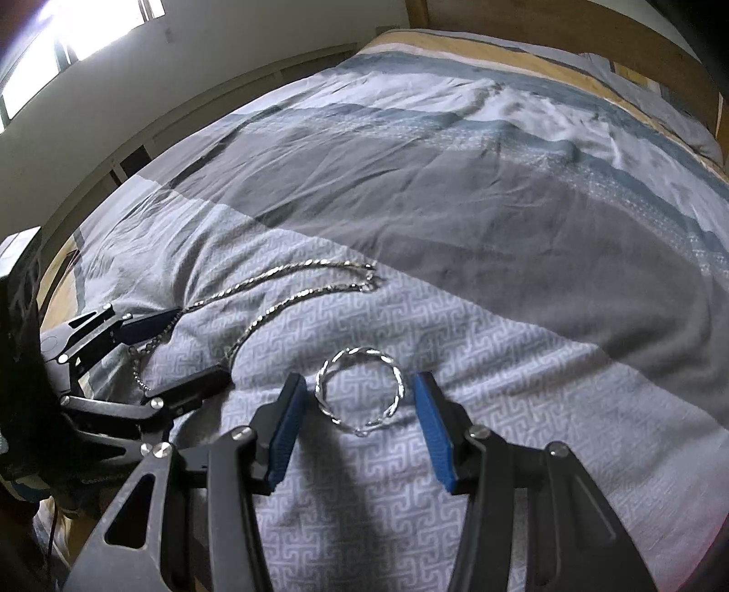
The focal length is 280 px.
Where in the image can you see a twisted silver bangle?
(359, 391)

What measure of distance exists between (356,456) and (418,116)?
0.35m

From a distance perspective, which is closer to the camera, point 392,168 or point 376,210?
point 376,210

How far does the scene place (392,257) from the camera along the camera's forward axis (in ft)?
0.50

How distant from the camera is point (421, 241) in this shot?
155 millimetres

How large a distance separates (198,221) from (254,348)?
0.536 feet

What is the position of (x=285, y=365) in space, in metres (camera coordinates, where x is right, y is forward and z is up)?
(-0.035, 0.126, -0.028)

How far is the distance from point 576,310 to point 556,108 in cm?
47.9

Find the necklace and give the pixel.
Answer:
[288, 268]

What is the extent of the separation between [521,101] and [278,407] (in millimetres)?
543

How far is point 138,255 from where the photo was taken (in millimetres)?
216

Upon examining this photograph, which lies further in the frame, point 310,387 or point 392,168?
point 392,168

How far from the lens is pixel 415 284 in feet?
0.45

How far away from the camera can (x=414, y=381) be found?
110 millimetres

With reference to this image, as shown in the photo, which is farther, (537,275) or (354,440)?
(537,275)

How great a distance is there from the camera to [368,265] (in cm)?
15.1

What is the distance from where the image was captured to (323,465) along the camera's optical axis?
0.10 meters

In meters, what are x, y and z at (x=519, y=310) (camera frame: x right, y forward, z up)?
(0.075, 0.118, -0.002)

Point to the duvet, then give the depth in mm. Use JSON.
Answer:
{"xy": [523, 387], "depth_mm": 97}

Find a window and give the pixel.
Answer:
(68, 32)

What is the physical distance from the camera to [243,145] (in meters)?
0.33
